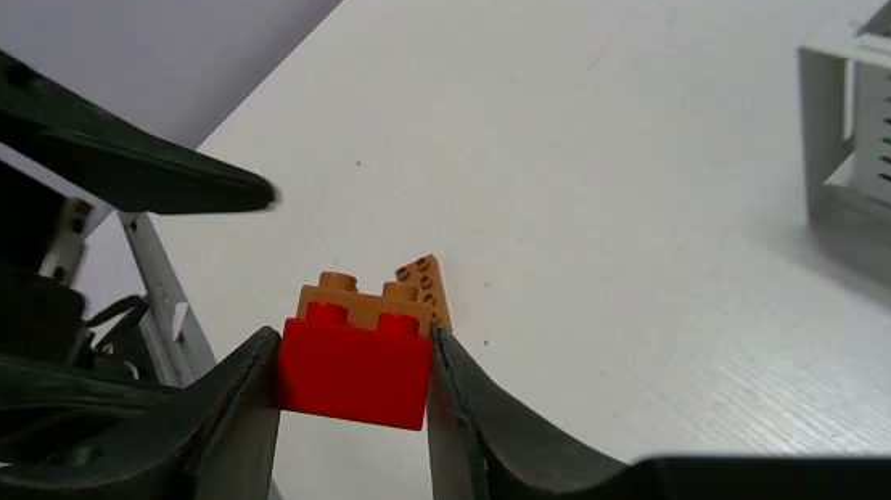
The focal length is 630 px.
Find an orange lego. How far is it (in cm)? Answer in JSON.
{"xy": [336, 288], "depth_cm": 15.0}
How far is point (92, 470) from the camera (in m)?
0.068
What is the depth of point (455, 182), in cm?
49.5
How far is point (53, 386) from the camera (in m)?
0.162
